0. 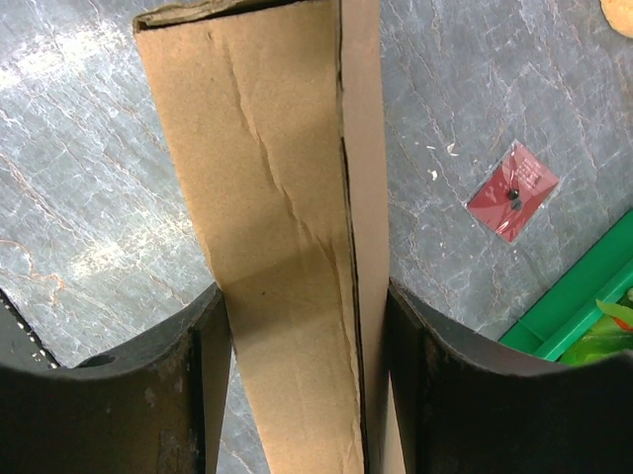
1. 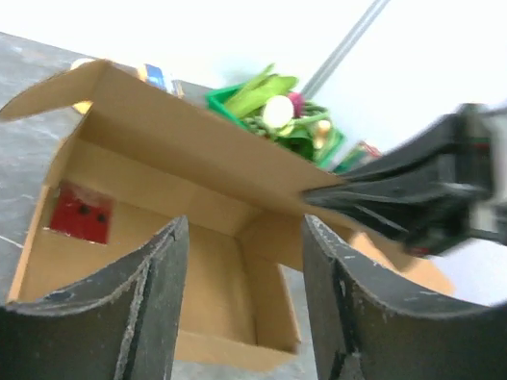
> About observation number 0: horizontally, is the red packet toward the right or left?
right
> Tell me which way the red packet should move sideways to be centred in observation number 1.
right
